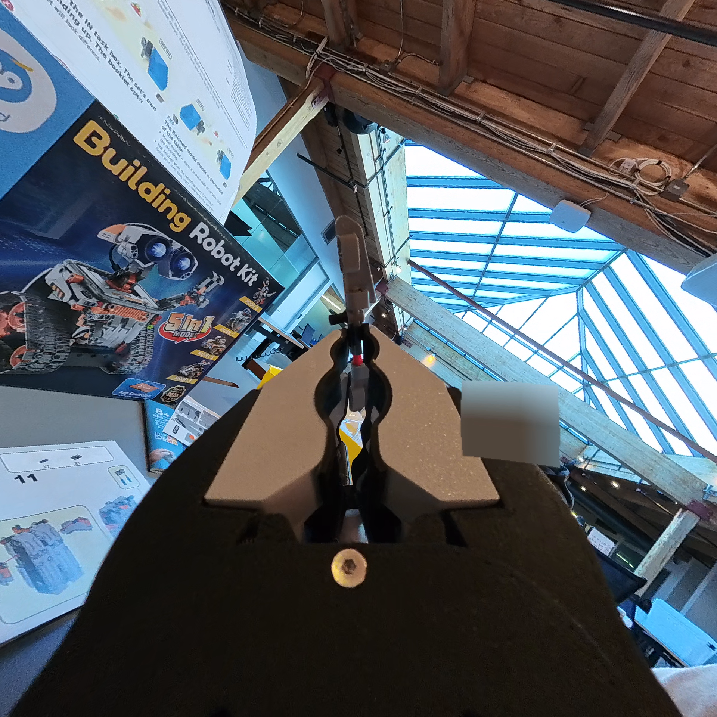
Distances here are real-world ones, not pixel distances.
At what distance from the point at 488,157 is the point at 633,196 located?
1.045 metres

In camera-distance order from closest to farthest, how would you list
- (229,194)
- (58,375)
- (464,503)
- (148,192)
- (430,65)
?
(464,503) → (148,192) → (58,375) → (229,194) → (430,65)

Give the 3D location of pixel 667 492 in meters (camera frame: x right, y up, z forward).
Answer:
(5.060, -2.201, 4.931)

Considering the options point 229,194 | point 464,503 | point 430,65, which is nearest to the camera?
point 464,503

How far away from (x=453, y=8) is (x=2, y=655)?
126.84 inches

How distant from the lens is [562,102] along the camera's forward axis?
89.69 inches

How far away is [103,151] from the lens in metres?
0.202

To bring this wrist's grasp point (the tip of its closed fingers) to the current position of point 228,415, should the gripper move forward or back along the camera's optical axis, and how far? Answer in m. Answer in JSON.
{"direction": "back", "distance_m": 0.067}

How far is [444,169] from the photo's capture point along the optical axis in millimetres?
4625

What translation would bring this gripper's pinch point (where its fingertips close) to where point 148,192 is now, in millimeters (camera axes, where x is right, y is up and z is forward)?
(-163, 115, 82)

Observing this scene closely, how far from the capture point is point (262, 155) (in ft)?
9.519

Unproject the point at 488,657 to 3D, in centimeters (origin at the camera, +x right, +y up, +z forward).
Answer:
(1.8, -4.1, 4.1)

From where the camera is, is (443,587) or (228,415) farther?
(228,415)

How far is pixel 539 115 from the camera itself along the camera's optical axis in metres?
2.363

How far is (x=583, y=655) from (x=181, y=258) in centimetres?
34.5

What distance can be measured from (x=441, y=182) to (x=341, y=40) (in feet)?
8.480

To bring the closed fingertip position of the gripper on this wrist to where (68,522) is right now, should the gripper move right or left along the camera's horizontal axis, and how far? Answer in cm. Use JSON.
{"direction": "left", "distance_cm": 18.6}

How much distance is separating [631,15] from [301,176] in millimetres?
4432

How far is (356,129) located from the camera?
3.197 meters

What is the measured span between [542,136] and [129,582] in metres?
3.215

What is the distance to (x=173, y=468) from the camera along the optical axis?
7.1 centimetres

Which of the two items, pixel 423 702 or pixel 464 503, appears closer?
pixel 423 702

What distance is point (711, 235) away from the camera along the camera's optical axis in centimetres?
192.4

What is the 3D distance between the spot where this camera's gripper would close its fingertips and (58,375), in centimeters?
30.1

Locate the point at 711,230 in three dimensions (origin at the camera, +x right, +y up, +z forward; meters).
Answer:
(2.264, 0.822, 1.929)

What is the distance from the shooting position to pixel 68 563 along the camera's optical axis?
0.175m
